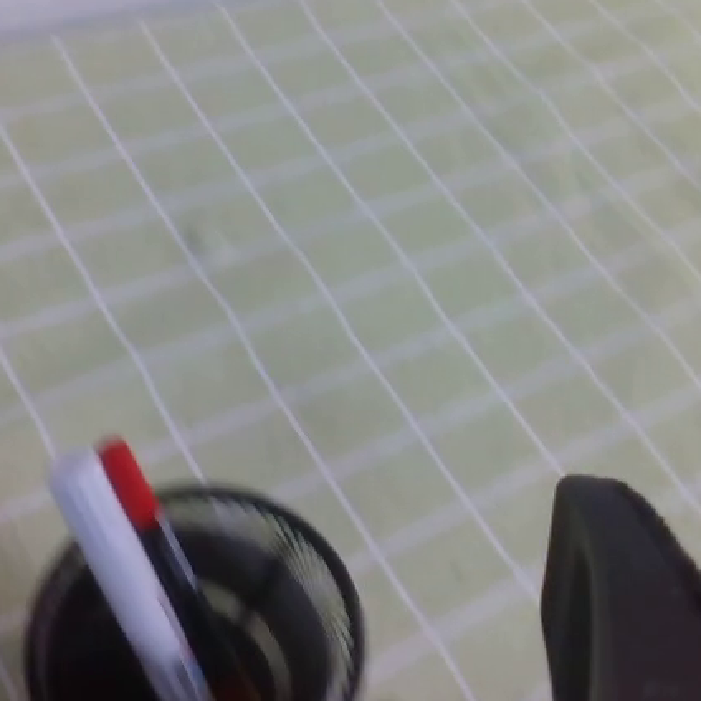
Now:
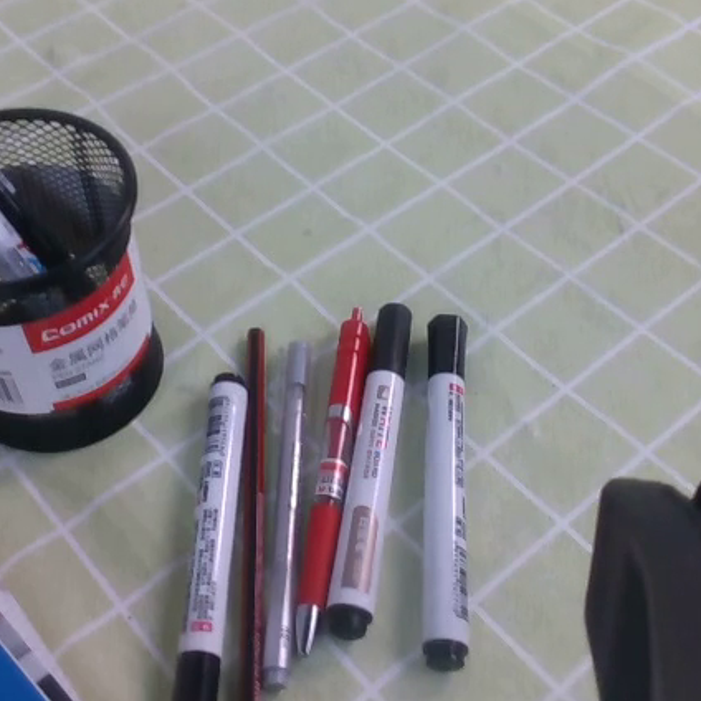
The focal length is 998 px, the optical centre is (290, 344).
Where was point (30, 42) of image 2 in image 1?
[171, 212]
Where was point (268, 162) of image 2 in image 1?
[422, 457]
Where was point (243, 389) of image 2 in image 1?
out of view
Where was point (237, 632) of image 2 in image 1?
out of view
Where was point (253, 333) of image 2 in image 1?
out of view
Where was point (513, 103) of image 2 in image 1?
[693, 444]
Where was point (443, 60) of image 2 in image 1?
[623, 361]
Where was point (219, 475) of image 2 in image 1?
out of view
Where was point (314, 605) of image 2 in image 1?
out of view
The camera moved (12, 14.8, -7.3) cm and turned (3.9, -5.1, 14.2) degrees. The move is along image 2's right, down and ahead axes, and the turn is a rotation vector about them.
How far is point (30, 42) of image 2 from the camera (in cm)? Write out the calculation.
Same point in image 1: (171, 212)
Lens distortion: small
Corrected for the turn = (171, 212) rotated by (-3.9, 5.1, -14.2) degrees = (240, 303)
Parallax in y = 303 − 42 = 261 px
Pixels from centre = 303 − 344 = -41 px
Depth = (focal length × move down − pixels from centre × move ahead) / parallax = (998 × 14.8 − (-41) × (-7.3)) / 261 = (14770.4 − 299.3) / 261 = 14471.1 / 261 = 55.4 cm
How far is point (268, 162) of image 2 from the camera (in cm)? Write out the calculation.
Same point in image 1: (422, 457)
Lens distortion: small
Corrected for the turn = (422, 457) rotated by (-3.9, 5.1, -14.2) degrees = (547, 480)
Parallax in y = 480 − 162 = 318 px
Pixels from centre = 480 − 344 = 136 px
Depth = (focal length × move down − pixels from centre × move ahead) / parallax = (998 × 14.8 − 136 × (-7.3)) / 318 = (14770.4 − (-992.8)) / 318 = 15763.2 / 318 = 49.6 cm
